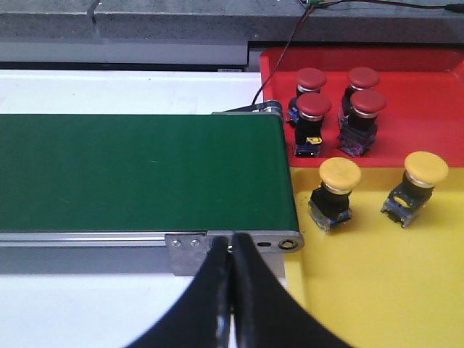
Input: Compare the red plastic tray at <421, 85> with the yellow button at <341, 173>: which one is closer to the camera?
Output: The yellow button
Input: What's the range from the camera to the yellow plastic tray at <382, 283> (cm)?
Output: 33.2 cm
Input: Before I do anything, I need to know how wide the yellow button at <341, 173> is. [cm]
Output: 3.6 cm
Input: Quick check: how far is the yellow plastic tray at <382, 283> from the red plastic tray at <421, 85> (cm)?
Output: 35.0 cm
